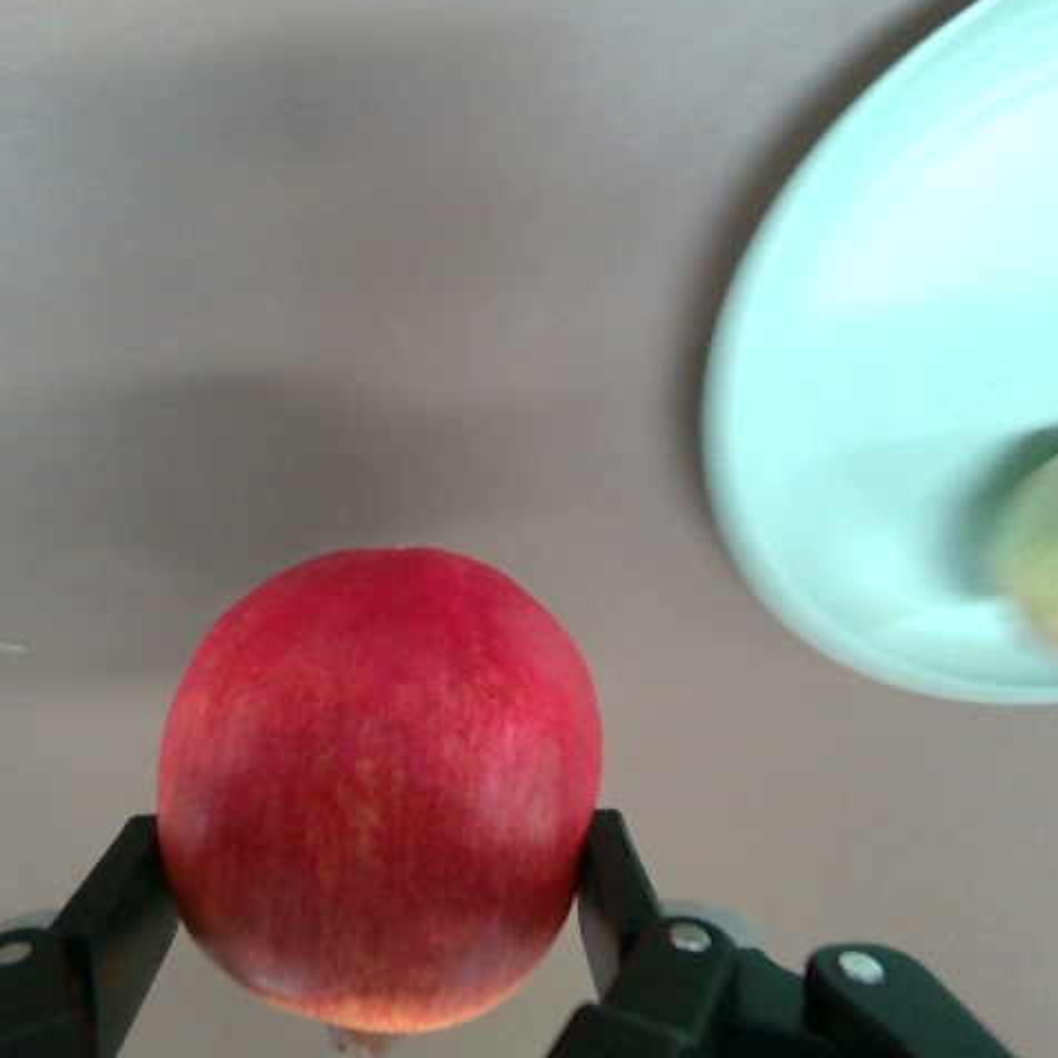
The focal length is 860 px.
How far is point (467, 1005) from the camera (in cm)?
12.3
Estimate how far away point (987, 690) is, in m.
0.29
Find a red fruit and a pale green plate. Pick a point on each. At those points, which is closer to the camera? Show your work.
Red fruit: pixel (378, 752), depth: about 11.7 cm
Pale green plate: pixel (927, 325), depth: about 25.1 cm
Depths: 11.7 < 25.1
Answer: red fruit
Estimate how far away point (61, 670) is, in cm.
35.6
